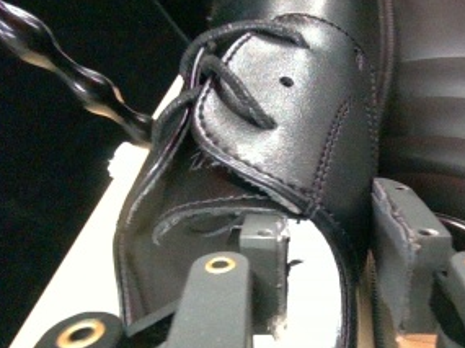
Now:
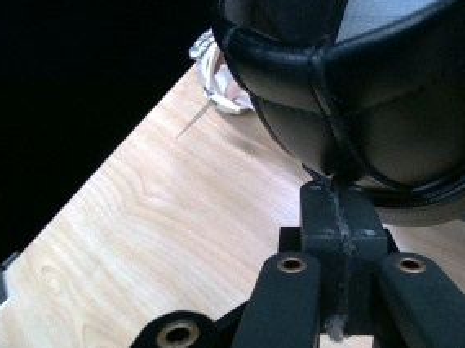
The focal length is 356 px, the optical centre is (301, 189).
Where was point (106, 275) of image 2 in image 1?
out of view
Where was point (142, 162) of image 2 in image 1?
[83, 286]
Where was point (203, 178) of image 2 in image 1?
hidden
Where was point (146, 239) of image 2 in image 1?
out of view
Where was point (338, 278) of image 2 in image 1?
on the gripper
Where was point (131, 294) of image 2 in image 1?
out of view
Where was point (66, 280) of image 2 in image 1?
out of view
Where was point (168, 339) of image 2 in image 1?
on the gripper
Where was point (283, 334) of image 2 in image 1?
on the gripper
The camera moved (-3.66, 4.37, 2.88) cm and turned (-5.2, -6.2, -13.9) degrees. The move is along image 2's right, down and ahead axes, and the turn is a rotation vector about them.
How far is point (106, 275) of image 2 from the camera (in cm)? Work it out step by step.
In image 1: out of view, so can't triangulate
Depth by eye ≈ 32.1 cm
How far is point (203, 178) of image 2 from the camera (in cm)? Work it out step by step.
In image 1: hidden, so can't triangulate
Depth by eye ≈ 33.6 cm
